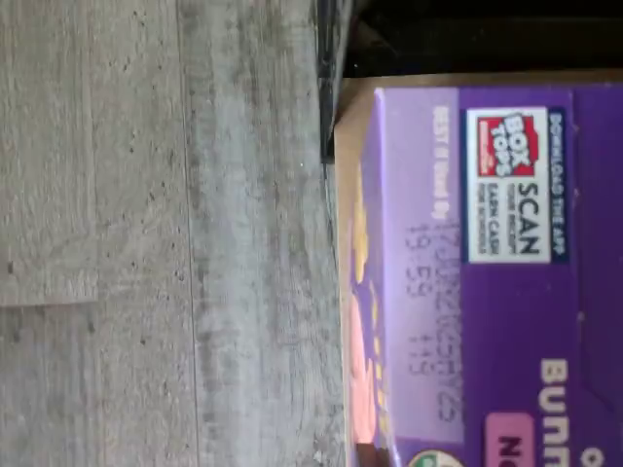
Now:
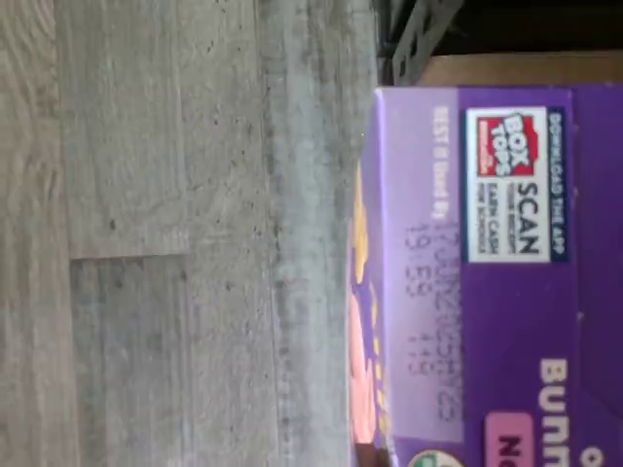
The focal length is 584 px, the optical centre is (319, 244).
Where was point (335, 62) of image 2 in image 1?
[270, 83]
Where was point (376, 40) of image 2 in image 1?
[316, 57]
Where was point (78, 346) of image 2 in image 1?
out of view
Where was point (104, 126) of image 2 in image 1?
[3, 155]
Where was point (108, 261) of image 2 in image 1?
[4, 310]
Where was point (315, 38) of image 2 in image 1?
[247, 55]
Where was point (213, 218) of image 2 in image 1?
[127, 260]
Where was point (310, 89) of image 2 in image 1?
[241, 113]
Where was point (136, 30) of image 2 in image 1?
[42, 46]
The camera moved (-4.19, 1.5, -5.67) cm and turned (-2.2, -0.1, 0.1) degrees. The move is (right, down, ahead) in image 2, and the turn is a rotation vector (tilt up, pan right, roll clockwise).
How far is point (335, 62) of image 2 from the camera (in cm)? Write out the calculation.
In image 1: (270, 83)
Lens distortion: small
Without the rotation = (270, 83) rotated by (2.2, 0.1, -0.1) degrees = (270, 59)
Shift in x = 270 - 335 = -65 px
Pixels from centre = 270 - 319 = -49 px
Depth = (focal length · move right - pixels from centre · move ahead) / shift = (584 · (-4.19) - (-49) · (-5.67)) / (-65) = (-2446.96 - 277.83) / (-65) = -2724.79 / (-65) = 41.9 cm
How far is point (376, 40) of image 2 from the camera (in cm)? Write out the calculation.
In image 1: (316, 57)
Lens distortion: small
Without the rotation = (316, 57) rotated by (2.2, 0.1, -0.1) degrees = (317, 32)
Shift in x = 317 - 376 = -59 px
Pixels from centre = 317 - 319 = -2 px
Depth = (focal length · move right - pixels from centre · move ahead) / shift = (584 · (-4.19) - (-2) · (-5.67)) / (-59) = (-2446.96 - 11.34) / (-59) = -2458.3 / (-59) = 41.7 cm
